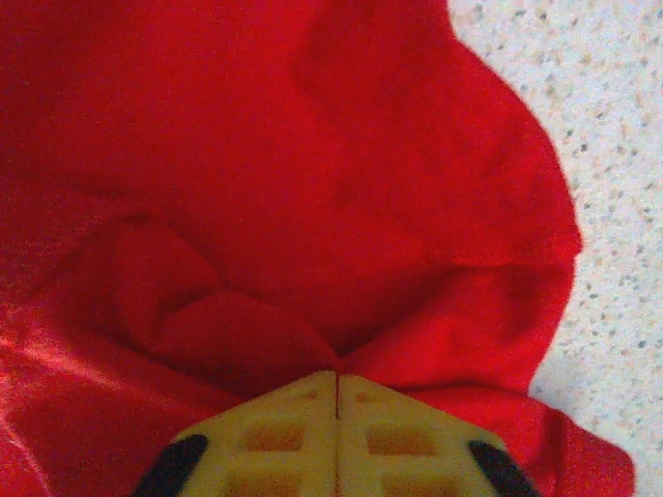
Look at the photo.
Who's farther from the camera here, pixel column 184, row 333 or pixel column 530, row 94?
Pixel column 530, row 94.

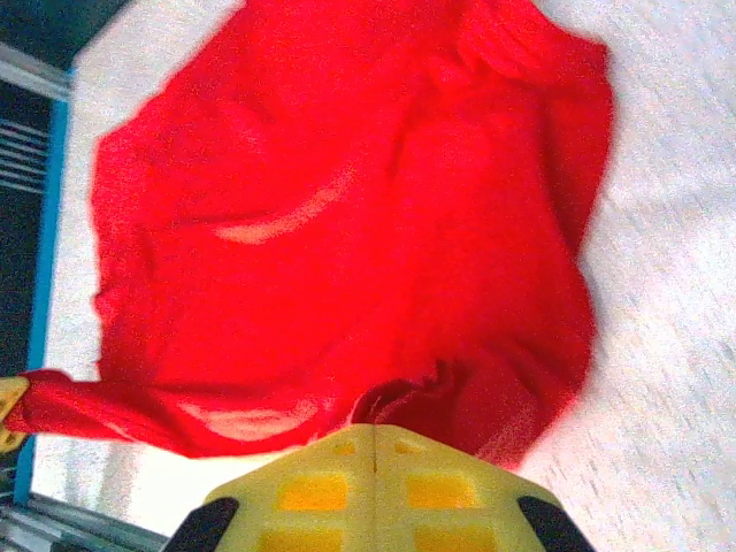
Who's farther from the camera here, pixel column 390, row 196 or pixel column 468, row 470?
Pixel column 390, row 196.

